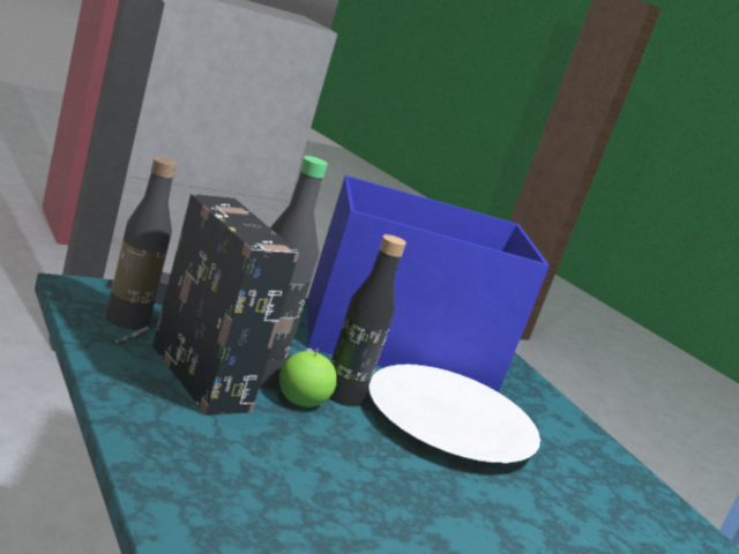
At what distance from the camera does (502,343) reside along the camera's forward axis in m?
1.359

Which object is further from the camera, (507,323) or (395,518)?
(507,323)

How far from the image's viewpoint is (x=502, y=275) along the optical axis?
132.0 cm

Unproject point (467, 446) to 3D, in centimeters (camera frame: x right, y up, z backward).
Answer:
(12.9, -22.3, -120.0)

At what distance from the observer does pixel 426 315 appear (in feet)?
4.378

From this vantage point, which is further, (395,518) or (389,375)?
(389,375)

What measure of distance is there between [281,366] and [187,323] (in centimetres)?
14.3

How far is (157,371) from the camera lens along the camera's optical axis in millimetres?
1144

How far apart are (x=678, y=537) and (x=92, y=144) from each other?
6.025ft

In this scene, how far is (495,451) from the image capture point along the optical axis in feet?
3.946

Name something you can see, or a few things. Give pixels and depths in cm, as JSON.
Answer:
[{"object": "bottle", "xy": [143, 252], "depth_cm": 118.8}, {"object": "plate", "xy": [454, 413], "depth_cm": 127.8}, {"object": "box", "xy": [223, 304], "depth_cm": 105.5}]

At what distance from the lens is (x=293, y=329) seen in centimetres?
118.2

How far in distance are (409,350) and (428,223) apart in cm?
24.3

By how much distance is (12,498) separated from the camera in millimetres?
1980

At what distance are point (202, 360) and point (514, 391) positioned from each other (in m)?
0.548

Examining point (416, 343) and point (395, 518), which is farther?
point (416, 343)

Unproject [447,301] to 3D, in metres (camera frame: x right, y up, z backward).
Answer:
(0.114, -0.036, -1.329)

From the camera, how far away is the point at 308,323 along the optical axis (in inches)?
55.46
